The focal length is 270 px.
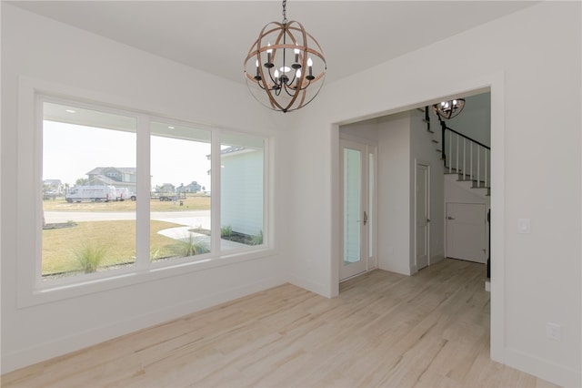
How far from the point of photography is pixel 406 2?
2285mm

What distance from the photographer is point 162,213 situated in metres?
3.42

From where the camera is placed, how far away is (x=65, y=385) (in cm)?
215

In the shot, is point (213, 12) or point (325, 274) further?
point (325, 274)

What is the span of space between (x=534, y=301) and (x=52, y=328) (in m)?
4.33

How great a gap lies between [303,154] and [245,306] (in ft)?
7.97

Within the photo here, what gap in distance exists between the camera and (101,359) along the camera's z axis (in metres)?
2.49

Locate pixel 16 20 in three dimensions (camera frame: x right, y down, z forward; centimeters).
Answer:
(-240, -152, 236)

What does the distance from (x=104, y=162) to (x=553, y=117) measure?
4.30m

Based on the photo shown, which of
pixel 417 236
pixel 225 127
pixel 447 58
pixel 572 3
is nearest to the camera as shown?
pixel 572 3

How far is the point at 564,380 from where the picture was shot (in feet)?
7.04

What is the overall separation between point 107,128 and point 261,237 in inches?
101

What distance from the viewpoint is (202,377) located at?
88.9 inches

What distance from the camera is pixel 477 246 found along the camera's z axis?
19.0 ft

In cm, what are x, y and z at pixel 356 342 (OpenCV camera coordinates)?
(67, 152, 278)

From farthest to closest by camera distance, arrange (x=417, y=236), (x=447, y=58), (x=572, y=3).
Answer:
1. (x=417, y=236)
2. (x=447, y=58)
3. (x=572, y=3)

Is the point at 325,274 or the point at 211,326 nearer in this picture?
the point at 211,326

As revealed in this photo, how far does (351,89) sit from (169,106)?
2368mm

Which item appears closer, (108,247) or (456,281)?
(108,247)

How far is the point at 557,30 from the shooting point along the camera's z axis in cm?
221

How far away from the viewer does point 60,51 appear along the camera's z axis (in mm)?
2580

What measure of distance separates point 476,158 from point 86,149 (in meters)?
7.40

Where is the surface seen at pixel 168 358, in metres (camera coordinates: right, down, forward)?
(-1.14, 1.53, 2.51)
